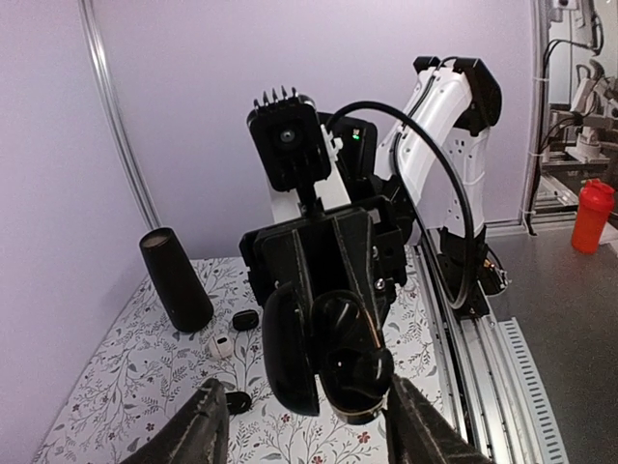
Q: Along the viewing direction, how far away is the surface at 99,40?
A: 24.9 in.
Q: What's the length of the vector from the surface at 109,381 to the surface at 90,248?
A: 11.8 in.
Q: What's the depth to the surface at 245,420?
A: 17.7 in.
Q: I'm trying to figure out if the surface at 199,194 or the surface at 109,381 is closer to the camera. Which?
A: The surface at 109,381.
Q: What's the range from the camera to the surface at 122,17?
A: 23.8 in.
